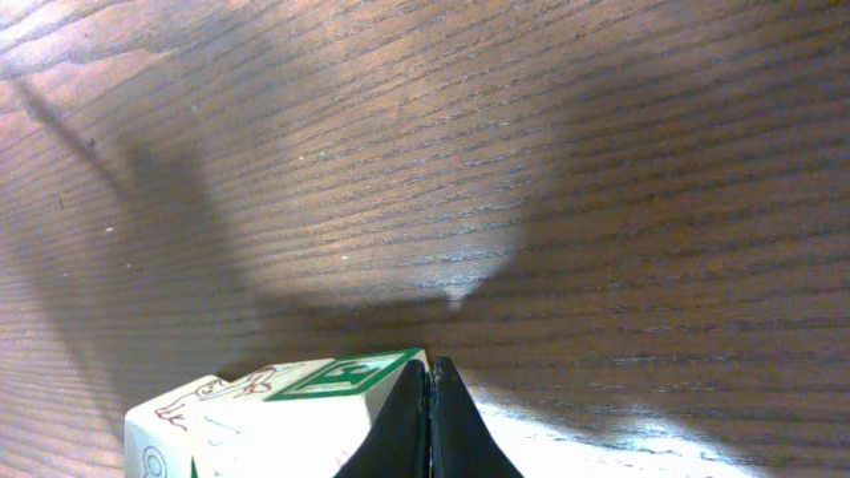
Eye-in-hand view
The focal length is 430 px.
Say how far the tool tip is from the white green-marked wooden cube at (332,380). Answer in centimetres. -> 2.1 cm
